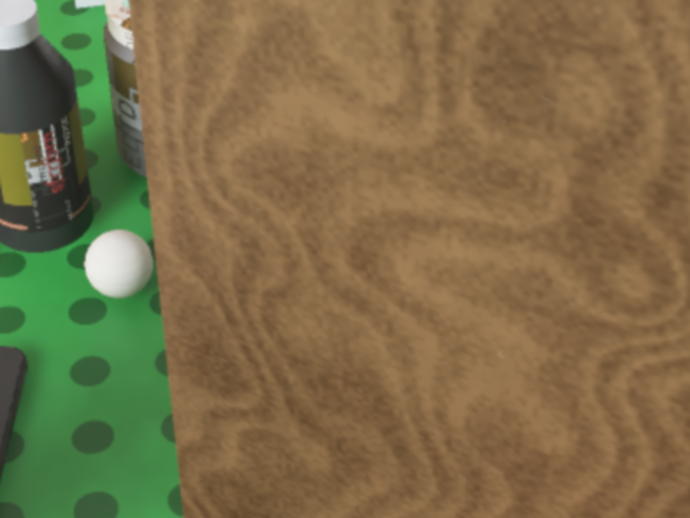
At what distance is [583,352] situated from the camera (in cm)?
34.0

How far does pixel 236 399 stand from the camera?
0.423 meters

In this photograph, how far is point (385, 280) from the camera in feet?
1.172

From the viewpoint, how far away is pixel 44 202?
0.702 metres

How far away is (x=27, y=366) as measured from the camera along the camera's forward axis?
659 mm

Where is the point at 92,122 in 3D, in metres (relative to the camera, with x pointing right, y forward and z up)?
(-0.153, 0.810, 0.083)

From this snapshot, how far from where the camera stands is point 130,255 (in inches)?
26.71

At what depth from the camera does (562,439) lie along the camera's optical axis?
363 mm

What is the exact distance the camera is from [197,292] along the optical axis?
15.68 inches

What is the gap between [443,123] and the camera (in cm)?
31.5
